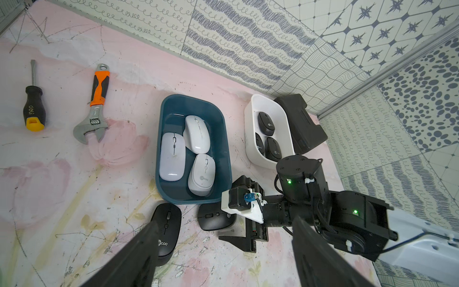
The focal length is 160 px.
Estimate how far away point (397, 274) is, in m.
0.583
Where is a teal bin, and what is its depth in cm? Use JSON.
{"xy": [179, 106], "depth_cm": 42.3}
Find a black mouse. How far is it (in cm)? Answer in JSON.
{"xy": [214, 219], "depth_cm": 35.3}
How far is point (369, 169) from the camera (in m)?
0.703
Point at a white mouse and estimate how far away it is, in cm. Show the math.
Pixel: (196, 138)
Endpoints: (196, 116), (196, 153)
Apparent size = 153 - 116 = 37 px
Actual size ~ 10.1 cm
Distance = focal length * actual size / apparent size = 160 * 10.1 / 37 = 43.7 cm
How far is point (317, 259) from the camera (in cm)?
7.5
